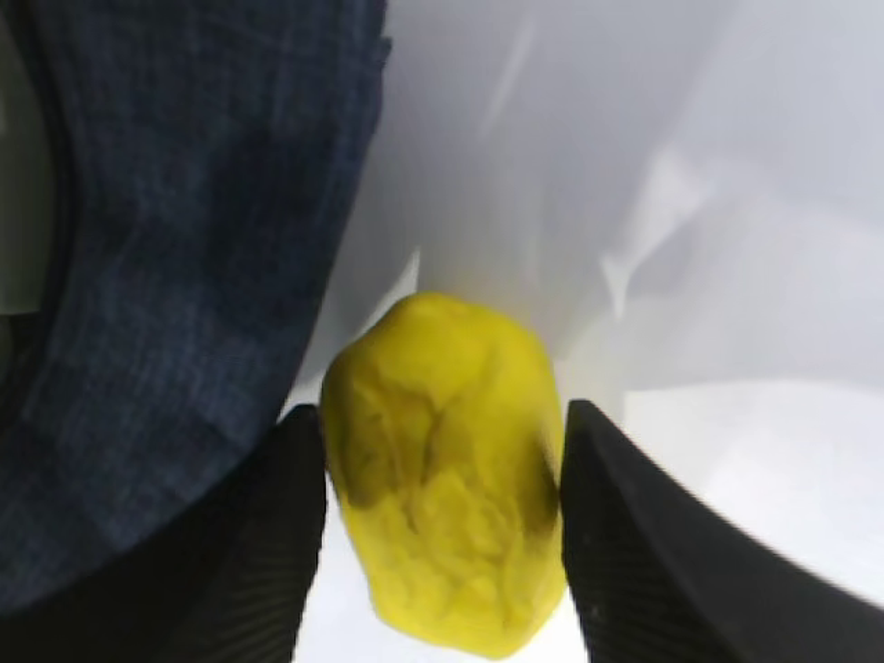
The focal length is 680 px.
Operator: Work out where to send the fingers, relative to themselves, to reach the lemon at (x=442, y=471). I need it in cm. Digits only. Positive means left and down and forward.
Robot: [-0.1, 0.1, -0.5]
